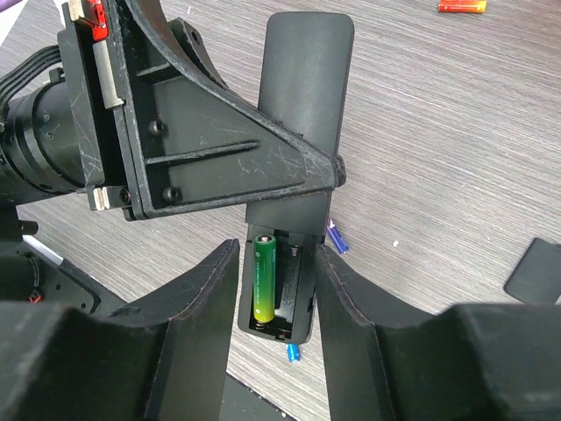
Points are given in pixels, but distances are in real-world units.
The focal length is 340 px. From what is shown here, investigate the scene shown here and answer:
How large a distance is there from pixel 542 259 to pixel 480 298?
0.061 meters

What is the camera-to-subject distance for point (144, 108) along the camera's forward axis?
14.6cm

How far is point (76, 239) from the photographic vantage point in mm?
395

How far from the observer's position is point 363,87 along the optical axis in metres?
0.356

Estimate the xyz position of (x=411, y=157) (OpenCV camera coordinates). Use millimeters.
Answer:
(127, -52, 335)

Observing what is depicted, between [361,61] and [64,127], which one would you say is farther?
[361,61]

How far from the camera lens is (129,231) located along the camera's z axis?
0.383 metres

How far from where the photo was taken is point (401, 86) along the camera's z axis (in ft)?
1.143

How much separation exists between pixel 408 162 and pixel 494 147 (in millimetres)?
80

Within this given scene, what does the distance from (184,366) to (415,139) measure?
324mm

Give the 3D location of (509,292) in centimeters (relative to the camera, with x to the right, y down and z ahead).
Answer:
(19.8, 7.2, 29.5)

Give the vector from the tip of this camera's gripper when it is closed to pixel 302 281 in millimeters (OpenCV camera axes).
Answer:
(12, 15, 9)

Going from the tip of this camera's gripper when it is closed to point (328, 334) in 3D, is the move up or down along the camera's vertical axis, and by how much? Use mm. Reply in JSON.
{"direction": "down", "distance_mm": 21}

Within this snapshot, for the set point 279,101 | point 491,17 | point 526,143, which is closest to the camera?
point 279,101

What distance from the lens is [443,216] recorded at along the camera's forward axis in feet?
1.051

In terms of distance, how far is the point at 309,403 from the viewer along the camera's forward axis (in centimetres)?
31.7

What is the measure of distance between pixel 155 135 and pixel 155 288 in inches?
10.12

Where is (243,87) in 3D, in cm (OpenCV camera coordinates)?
(-4.3, -13.8, 38.4)

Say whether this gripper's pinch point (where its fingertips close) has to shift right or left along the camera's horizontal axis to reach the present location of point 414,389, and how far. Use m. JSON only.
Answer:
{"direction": "right", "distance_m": 0.022}

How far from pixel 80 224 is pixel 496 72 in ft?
1.557

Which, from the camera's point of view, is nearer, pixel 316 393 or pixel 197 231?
pixel 316 393

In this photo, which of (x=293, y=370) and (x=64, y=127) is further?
(x=293, y=370)

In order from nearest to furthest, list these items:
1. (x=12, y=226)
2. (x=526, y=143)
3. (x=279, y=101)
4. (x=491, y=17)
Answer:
(x=279, y=101) < (x=12, y=226) < (x=526, y=143) < (x=491, y=17)

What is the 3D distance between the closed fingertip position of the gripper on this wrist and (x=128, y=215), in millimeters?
68

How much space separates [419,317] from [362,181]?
27.8cm

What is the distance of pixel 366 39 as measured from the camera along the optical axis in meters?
0.364

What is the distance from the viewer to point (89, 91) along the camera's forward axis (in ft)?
0.461
